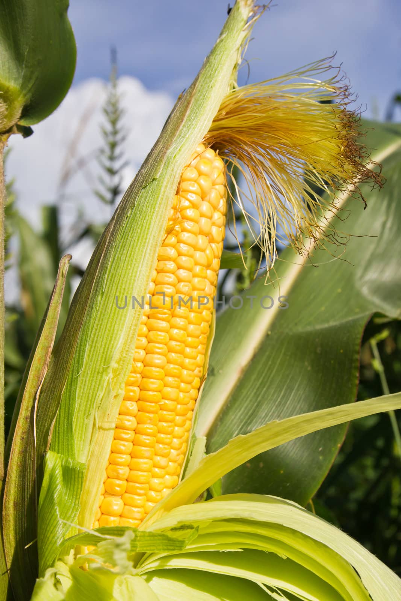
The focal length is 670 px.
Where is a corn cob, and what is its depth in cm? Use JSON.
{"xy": [168, 348], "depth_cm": 29.8}
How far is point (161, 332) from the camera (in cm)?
29.6
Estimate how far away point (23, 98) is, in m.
0.29
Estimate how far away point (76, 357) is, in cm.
28.1
